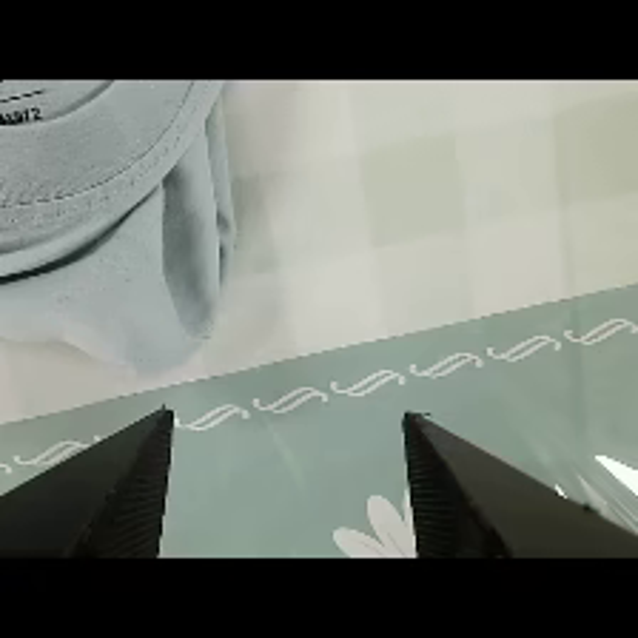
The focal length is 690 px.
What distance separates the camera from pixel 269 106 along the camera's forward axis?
263 millimetres

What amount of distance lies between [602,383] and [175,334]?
192 millimetres

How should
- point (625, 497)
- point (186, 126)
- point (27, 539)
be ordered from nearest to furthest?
1. point (27, 539)
2. point (186, 126)
3. point (625, 497)

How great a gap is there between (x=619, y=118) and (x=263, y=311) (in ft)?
0.538

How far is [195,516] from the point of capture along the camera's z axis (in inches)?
12.30

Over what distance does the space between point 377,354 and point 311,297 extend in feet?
0.127

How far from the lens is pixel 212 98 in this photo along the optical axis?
0.260 metres

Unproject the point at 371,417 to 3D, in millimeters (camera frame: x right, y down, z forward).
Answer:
(33, 39, 305)

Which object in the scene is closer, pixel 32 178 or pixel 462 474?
pixel 462 474

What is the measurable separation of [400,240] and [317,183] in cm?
4.2

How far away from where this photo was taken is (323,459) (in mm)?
309

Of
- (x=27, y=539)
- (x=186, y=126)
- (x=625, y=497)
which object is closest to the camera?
(x=27, y=539)

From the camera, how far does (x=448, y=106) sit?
0.268 metres

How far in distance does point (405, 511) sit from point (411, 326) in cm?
9.0

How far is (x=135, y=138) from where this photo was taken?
262mm

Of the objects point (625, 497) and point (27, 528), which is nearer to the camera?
point (27, 528)

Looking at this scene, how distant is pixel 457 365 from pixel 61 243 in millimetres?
174

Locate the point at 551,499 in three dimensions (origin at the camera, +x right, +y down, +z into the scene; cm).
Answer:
(3.2, 2.1, 8.6)

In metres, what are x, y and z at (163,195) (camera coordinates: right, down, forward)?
(-0.052, -0.053, 0.269)

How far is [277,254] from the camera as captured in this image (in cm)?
28.1

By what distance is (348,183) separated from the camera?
0.900 feet

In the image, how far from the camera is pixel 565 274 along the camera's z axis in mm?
294

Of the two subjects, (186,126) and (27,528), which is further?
(186,126)
